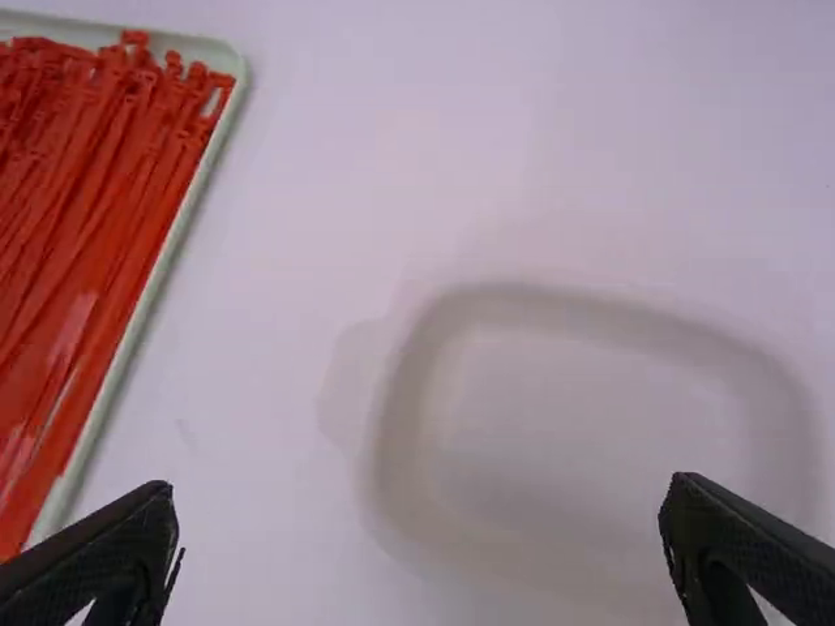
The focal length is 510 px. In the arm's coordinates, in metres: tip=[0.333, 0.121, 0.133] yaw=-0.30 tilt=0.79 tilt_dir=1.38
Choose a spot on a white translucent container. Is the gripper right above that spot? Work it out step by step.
White translucent container: pixel (574, 417)
Where the gripper would land: (461, 497)
Gap right in the image ~ 0.057 m
Gap up in the image ~ 0.038 m
Image right, in the arm's axes = (cos(yaw), sin(yaw)) = (cos(-0.30), sin(-0.30)) = (0.955, -0.296)
Image up, in the arm's axes = (-sin(yaw), cos(yaw)) = (0.296, 0.955)
Move = gap right * image right + gap up * image up = 0.057 * (0.955, -0.296) + 0.038 * (0.296, 0.955) = (0.066, 0.019) m
New position = tip + move = (0.333, 0.121) + (0.066, 0.019) = (0.399, 0.140) m
Distance to move = sqrt(0.066**2 + 0.019**2) = 0.069 m
Lined up (within 0.02 m)? 0.069 >= 0.02, so no
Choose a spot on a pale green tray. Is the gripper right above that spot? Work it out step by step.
Pale green tray: pixel (184, 215)
Where the gripper would land: (461, 497)
Gap right in the image ~ -0.163 m
Gap up in the image ~ 0.163 m
Image right, in the arm's axes = (cos(yaw), sin(yaw)) = (cos(-0.30), sin(-0.30)) = (0.955, -0.296)
Image up, in the arm's axes = (-sin(yaw), cos(yaw)) = (0.296, 0.955)
Move = gap right * image right + gap up * image up = -0.163 * (0.955, -0.296) + 0.163 * (0.296, 0.955) = (-0.107, 0.204) m
New position = tip + move = (0.333, 0.121) + (-0.107, 0.204) = (0.226, 0.325) m
Distance to move = sqrt((-0.107)**2 + 0.204**2) = 0.230 m
Lined up (within 0.02 m)? 0.230 >= 0.02, so no
